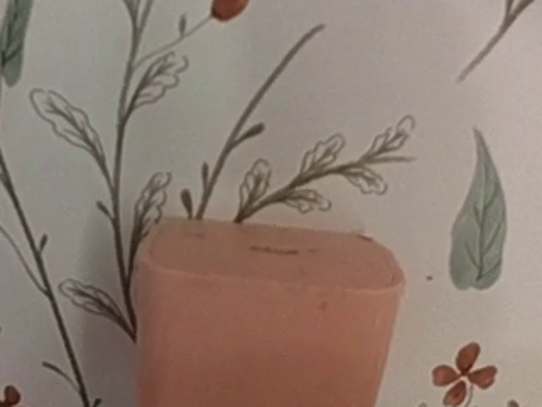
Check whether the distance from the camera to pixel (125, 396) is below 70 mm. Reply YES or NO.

NO.

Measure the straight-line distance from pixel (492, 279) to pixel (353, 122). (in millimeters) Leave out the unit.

44

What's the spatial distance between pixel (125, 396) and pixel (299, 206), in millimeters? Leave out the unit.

56

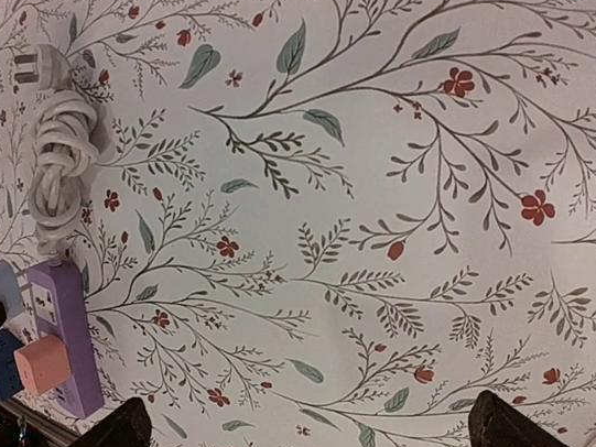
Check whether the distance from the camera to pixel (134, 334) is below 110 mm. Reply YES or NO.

NO.

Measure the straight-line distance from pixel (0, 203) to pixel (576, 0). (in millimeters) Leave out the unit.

520

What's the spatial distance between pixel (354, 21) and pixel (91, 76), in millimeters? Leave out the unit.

200

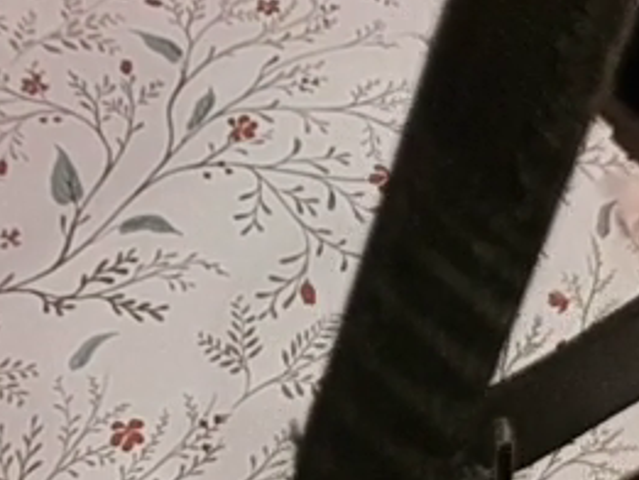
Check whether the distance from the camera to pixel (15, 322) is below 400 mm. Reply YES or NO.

YES.

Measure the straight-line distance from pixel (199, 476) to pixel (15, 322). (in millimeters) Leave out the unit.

100

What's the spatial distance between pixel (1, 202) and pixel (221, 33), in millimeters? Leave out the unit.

152

